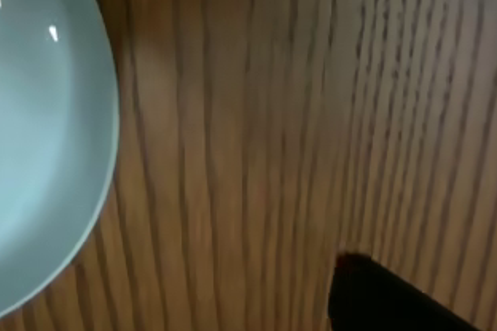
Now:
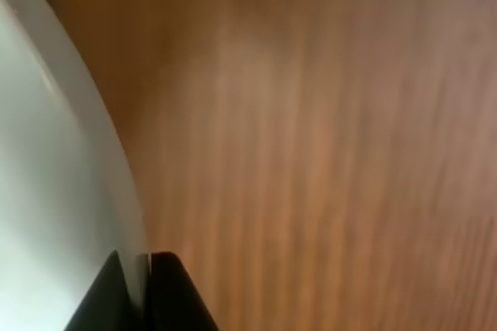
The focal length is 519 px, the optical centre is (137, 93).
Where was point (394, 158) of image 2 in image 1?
[242, 85]
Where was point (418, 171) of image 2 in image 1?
[272, 97]
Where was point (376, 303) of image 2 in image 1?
[248, 257]
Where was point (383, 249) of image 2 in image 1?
[246, 195]
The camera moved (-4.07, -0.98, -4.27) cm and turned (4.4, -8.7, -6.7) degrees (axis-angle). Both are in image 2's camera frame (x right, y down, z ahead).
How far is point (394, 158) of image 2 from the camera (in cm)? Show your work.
Same point in image 1: (242, 85)
Lens distortion: small
Corrected for the turn = (242, 85) rotated by (-4.4, 8.7, 6.7) degrees = (325, 143)
Shift in x = 325 − 394 = -69 px
Pixels from centre = 325 − 137 = 188 px
Depth = (focal length × move right − pixels from centre × move ahead) / shift = (519 × (-4.07) − 188 × (-4.27)) / (-69) = (-2112.33 − (-802.76)) / (-69) = -1309.57 / (-69) = 19.0 cm
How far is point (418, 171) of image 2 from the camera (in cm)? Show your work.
Same point in image 1: (272, 97)
Lens distortion: small
Corrected for the turn = (272, 97) rotated by (-4.4, 8.7, 6.7) degrees = (357, 160)
Shift in x = 357 − 418 = -61 px
Pixels from centre = 357 − 137 = 220 px
Depth = (focal length × move right − pixels from centre × move ahead) / shift = (519 × (-4.07) − 220 × (-4.27)) / (-61) = (-2112.33 − (-939.4)) / (-61) = -1172.93 / (-61) = 19.2 cm
